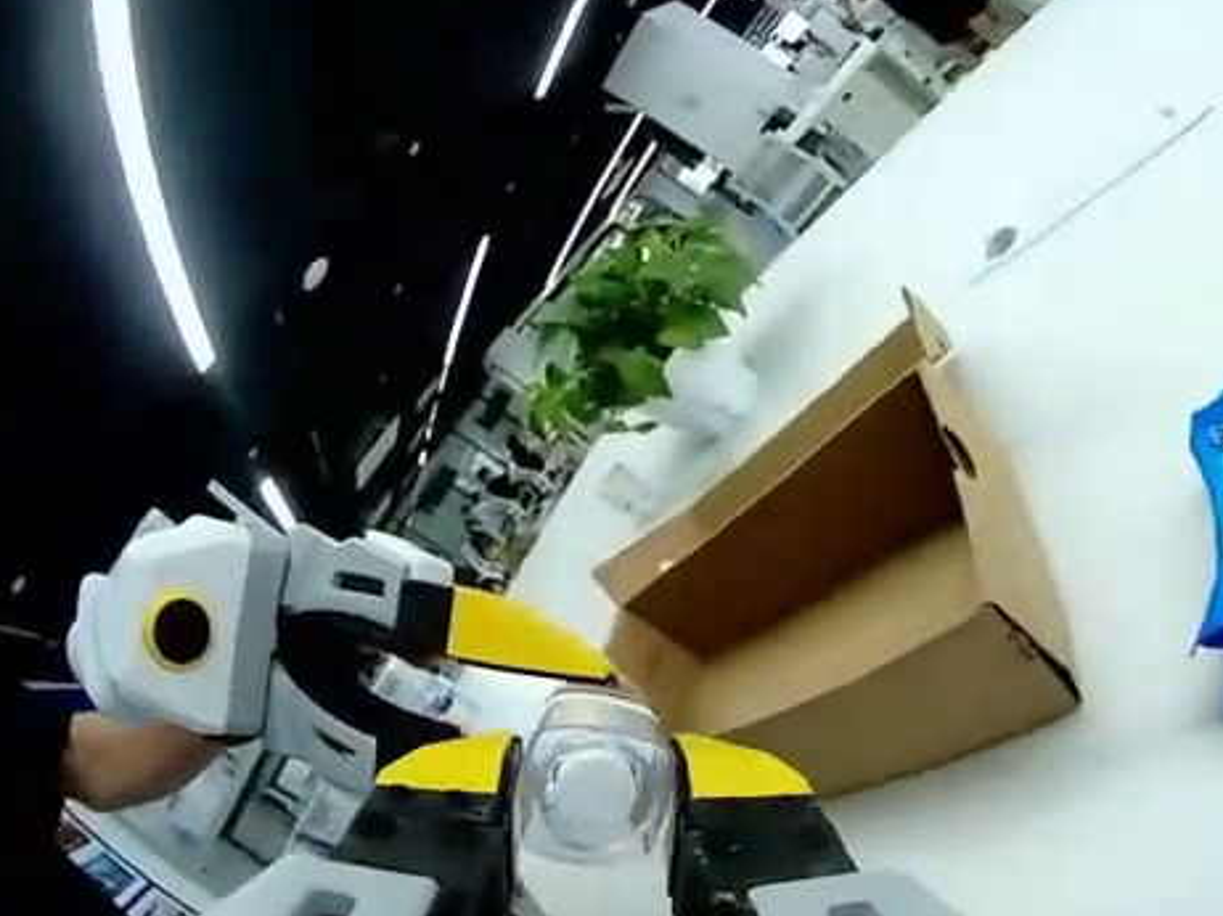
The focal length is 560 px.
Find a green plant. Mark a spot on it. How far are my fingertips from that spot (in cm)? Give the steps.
Where the fingertips would meet: pixel (639, 704), depth ≈ 12.8 cm
Green plant: pixel (657, 292), depth ≈ 66.1 cm
Ahead = object depth − fingertip depth = 66.1 − 12.8 = 53.3 cm
Right of the fingertips ≈ 6.9 cm
Down from the fingertips ≈ -28.2 cm
Distance = √(ahead² + right² + down²) = √(53.3² + 6.9² + (-28.2)²) = 60.7 cm
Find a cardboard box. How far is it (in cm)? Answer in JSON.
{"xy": [845, 615], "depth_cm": 31.8}
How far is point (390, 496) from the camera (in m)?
5.231
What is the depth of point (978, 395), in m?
0.308
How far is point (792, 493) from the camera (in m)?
0.315
